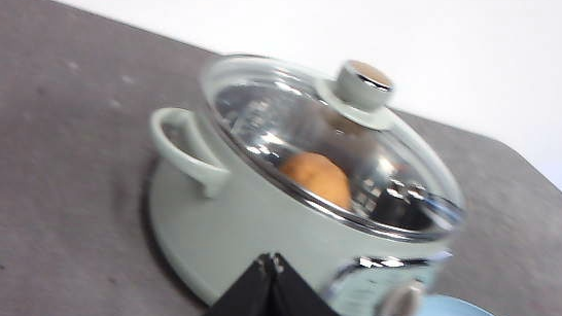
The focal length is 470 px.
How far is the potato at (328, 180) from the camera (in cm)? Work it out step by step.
Actual span: about 5.9 cm
Opposite edges: (290, 157), (350, 193)
Apparent span = sqrt((350 - 290)^2 + (193 - 157)^2) = 70 px
Depth = focal length * actual span / apparent span = 470 * 5.9 / 70 = 39.6 cm
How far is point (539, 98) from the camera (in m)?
1.097
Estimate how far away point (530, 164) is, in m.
1.116
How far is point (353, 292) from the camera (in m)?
0.302
